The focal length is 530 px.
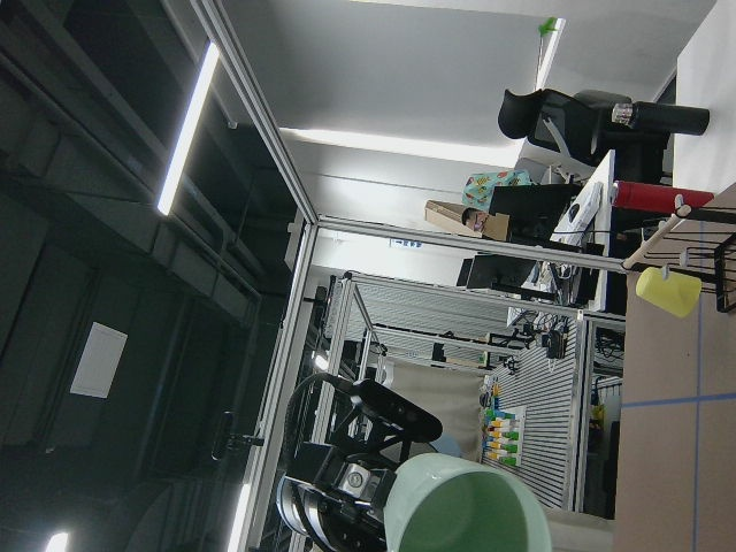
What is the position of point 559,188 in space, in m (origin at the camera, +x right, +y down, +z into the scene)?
(0.786, -0.354, 2.183)

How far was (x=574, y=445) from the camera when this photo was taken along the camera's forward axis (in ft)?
6.10

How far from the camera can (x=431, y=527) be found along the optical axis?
1.005 ft

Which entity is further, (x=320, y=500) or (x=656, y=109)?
(x=656, y=109)

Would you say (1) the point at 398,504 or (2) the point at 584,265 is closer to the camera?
(1) the point at 398,504

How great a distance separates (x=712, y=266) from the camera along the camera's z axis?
1.03 m

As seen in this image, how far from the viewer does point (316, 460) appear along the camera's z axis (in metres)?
0.35

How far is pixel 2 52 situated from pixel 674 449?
9.888ft

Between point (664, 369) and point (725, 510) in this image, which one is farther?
point (664, 369)

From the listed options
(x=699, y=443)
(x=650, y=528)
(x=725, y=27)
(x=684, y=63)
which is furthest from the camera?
(x=684, y=63)

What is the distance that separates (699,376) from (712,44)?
3.115 ft

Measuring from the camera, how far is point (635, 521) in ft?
3.98

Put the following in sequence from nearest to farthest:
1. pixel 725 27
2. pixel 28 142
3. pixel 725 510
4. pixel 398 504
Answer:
pixel 398 504 < pixel 725 510 < pixel 725 27 < pixel 28 142

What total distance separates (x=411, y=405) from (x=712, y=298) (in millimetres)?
830

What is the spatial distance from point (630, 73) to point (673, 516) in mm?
3159

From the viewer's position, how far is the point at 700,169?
1.36 metres

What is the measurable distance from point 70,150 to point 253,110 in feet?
7.62

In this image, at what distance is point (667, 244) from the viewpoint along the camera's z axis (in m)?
1.34

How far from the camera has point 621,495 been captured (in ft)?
4.31

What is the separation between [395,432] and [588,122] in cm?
278.7

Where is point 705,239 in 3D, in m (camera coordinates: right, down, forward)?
(0.682, -0.069, 1.071)

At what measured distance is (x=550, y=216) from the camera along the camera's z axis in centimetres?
229.0

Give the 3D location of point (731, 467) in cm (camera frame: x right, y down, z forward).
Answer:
(60.3, 32.1, 87.5)
